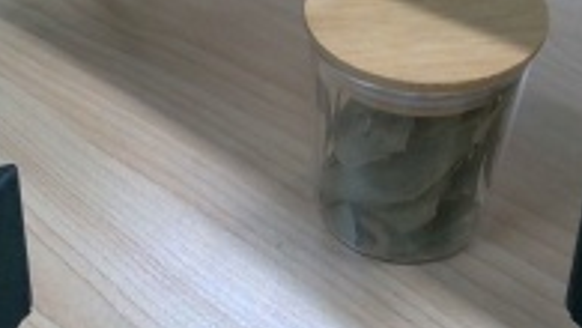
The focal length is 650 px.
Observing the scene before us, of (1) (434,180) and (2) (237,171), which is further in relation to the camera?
(2) (237,171)

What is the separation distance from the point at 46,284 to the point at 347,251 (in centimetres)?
10.9

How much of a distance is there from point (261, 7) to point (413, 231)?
16.9 cm

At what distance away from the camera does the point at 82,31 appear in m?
0.331

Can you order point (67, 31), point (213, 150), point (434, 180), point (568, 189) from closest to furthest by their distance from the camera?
point (434, 180) → point (568, 189) → point (213, 150) → point (67, 31)

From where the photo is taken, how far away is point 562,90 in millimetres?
286

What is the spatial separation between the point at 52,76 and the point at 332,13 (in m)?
0.175

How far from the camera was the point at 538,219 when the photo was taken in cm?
24.1

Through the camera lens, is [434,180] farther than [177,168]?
No

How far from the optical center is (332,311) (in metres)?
0.218

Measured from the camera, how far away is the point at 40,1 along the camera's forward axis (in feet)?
1.155

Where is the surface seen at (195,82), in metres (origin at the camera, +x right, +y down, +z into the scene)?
(-0.045, -0.038, 0.300)

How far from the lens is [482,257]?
0.756ft

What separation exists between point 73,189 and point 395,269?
0.131 meters

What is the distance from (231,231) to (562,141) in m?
0.137

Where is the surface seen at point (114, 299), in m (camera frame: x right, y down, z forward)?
(-0.062, 0.047, 0.223)

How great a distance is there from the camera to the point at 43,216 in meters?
0.249

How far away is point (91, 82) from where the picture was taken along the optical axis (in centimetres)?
30.3

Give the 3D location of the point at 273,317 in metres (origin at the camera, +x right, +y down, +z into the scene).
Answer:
(-0.006, 0.051, 0.217)

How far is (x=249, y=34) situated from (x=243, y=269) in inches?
5.44

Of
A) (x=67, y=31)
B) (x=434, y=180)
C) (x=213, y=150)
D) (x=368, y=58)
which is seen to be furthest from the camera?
(x=67, y=31)

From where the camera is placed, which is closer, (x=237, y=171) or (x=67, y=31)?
(x=237, y=171)

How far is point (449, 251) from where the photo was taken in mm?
229
